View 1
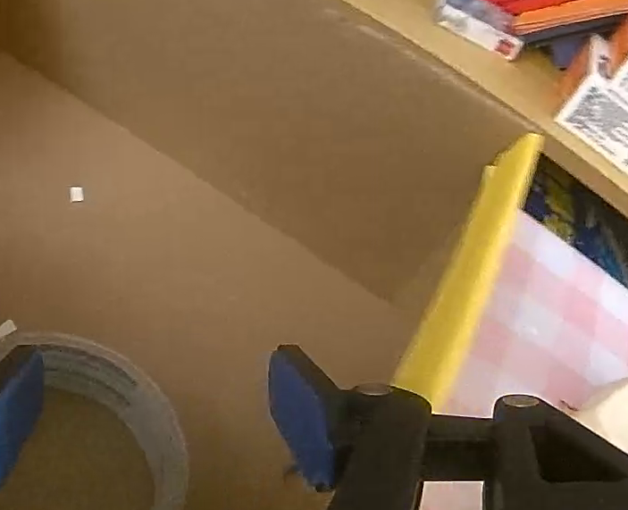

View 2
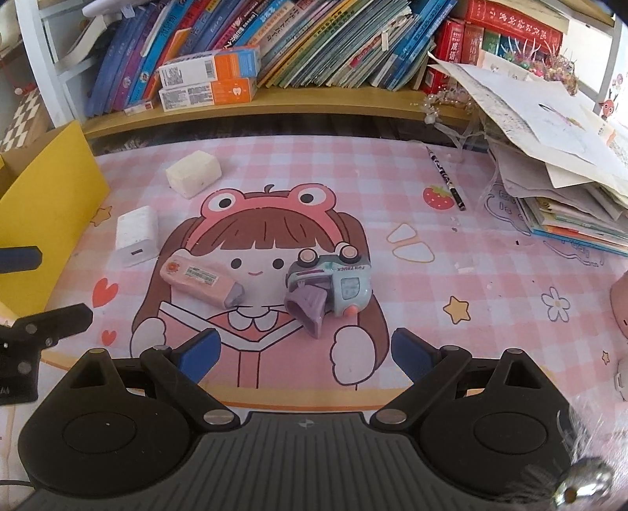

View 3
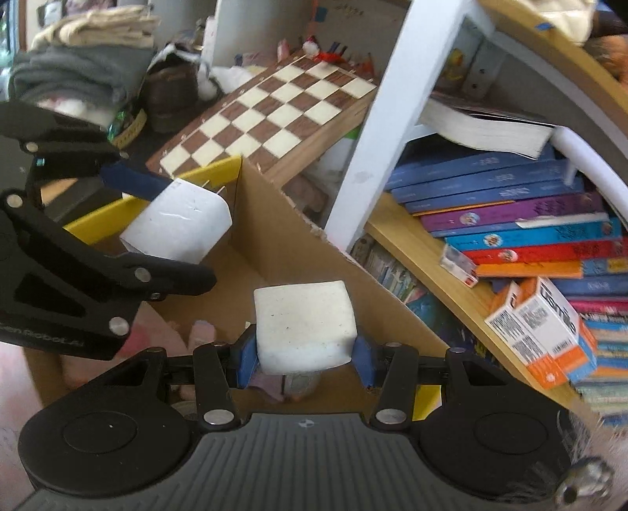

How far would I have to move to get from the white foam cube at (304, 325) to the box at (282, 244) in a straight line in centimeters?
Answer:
Best guess: 12.4 cm.
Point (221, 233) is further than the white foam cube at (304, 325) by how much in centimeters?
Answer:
2.6 cm farther.
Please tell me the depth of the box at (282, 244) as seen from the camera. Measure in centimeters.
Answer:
24.7 cm or so.
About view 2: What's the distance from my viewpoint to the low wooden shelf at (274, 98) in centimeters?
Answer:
About 38.1 cm.
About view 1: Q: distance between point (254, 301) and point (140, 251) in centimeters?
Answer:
Just about 5.2 cm.
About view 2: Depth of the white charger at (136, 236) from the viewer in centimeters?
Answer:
Roughly 24.1 cm from the viewpoint.
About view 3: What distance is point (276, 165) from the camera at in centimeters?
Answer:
I'd say 28.9 cm.
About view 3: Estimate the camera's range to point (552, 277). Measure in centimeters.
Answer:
23.6 cm from the camera.
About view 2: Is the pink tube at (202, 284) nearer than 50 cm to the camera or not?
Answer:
yes
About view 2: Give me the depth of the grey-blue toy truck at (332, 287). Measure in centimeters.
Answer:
I'd estimate 19.2 cm.
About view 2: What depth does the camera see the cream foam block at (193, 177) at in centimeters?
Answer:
29.5 cm, roughly.
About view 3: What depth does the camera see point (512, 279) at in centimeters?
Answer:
I'd say 29.1 cm.
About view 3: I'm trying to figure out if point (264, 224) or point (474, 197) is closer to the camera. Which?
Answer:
Point (264, 224), by the look of it.
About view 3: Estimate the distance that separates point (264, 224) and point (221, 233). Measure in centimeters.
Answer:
Looks like 9.7 cm.
